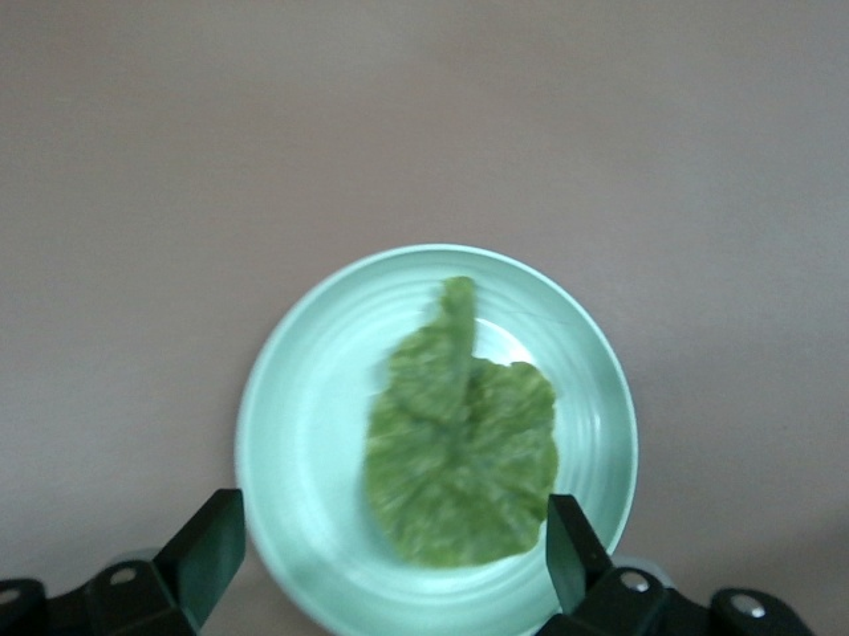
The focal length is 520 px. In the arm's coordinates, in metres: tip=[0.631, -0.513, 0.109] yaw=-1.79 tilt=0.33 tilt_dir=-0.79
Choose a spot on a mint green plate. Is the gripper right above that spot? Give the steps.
Mint green plate: at (316, 376)
Spot straight below the gripper: (375, 485)
Error right in the picture ~ -0.029 m
Error up in the picture ~ 0.054 m
Picture right, in the arm's axes = (cos(yaw), sin(yaw)) = (cos(-1.79), sin(-1.79)) = (-0.217, -0.976)
Picture up, in the arm's axes = (-sin(yaw), cos(yaw)) = (0.976, -0.217)
Move = error right * picture right + error up * picture up = -0.029 * (-0.217, -0.976) + 0.054 * (0.976, -0.217) = (0.059, 0.017) m
New position = tip + move = (0.631, -0.513) + (0.059, 0.017) = (0.690, -0.496) m
Length of the move = sqrt(0.059**2 + 0.017**2) = 0.061 m
Lined up (within 0.02 m)? 0.061 >= 0.02, so no
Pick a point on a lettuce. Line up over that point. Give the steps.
Lettuce: at (460, 451)
Spot straight below the gripper: (375, 485)
Error right in the picture ~ 0.043 m
Error up in the picture ~ 0.016 m
Picture right, in the arm's axes = (cos(yaw), sin(yaw)) = (cos(-1.79), sin(-1.79)) = (-0.217, -0.976)
Picture up, in the arm's axes = (-sin(yaw), cos(yaw)) = (0.976, -0.217)
Move = error right * picture right + error up * picture up = 0.043 * (-0.217, -0.976) + 0.016 * (0.976, -0.217) = (0.006, -0.045) m
New position = tip + move = (0.631, -0.513) + (0.006, -0.045) = (0.637, -0.558) m
Length of the move = sqrt(0.006**2 + (-0.045)**2) = 0.045 m
Lined up to begin with (within 0.02 m)? 0.045 >= 0.02, so no
